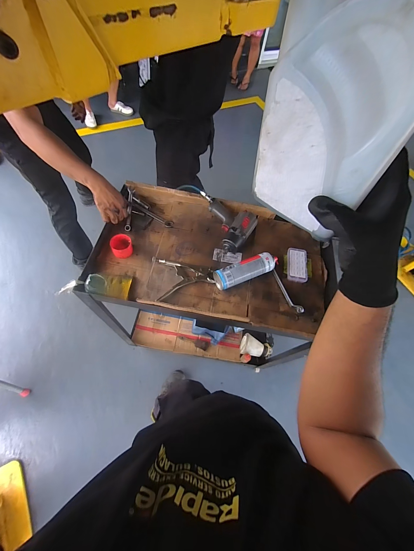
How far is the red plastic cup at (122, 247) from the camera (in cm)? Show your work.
Edges: (121, 233), (121, 259)
Actual size across the view ≈ 8.5 cm
Apparent size = 259 - 233 = 26 px
Focal length ≈ 230 px
Depth = focal length * actual size / apparent size = 230 * 8.5 / 26 = 75.2 cm
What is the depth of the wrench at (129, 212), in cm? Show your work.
Edges: (130, 189), (127, 232)
Actual size across the view ≈ 15.7 cm
Apparent size = sqrt((130 - 127)^2 + (232 - 189)^2) = 43 px
Depth = focal length * actual size / apparent size = 230 * 15.7 / 43 = 84.0 cm
